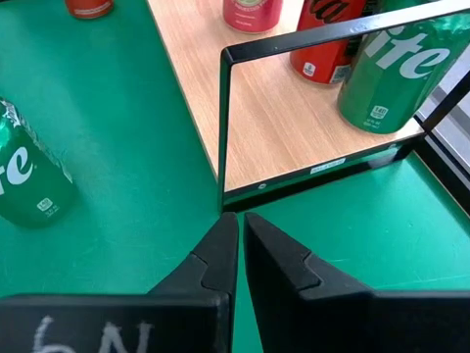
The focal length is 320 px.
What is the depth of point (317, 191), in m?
0.306
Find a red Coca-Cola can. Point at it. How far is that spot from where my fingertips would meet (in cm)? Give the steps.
Where the fingertips would meet: pixel (246, 228), depth ~ 10.9 cm
Red Coca-Cola can: pixel (251, 15), depth ~ 32.6 cm
Ahead = object depth - fingertip depth = 32.6 - 10.9 = 21.7 cm
Right of the fingertips ~ 2.6 cm
Down from the fingertips ~ -18.1 cm
Straight-line distance = sqrt(ahead**2 + right**2 + down**2) = sqrt(21.7**2 + 2.6**2 + (-18.1)**2) = 28.4 cm
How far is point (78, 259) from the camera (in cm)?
27.3
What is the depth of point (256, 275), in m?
0.088
